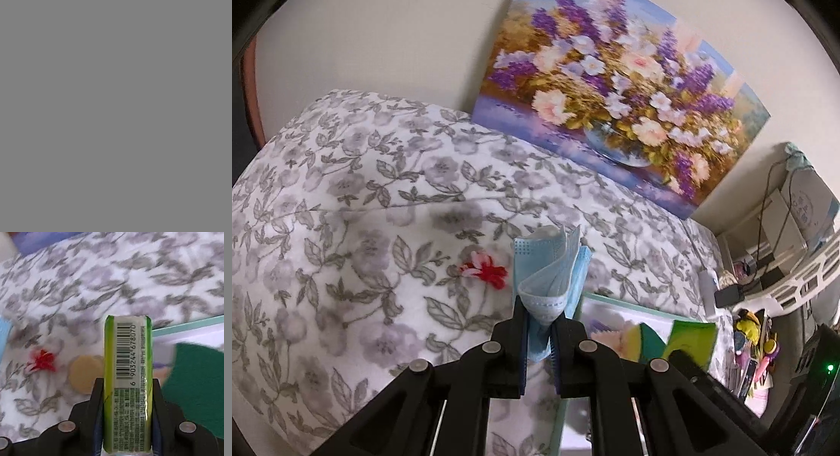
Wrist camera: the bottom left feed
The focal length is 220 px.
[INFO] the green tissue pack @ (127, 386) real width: 2.1 cm
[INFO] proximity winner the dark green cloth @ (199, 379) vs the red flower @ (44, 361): the dark green cloth
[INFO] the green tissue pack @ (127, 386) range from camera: 9.5 cm
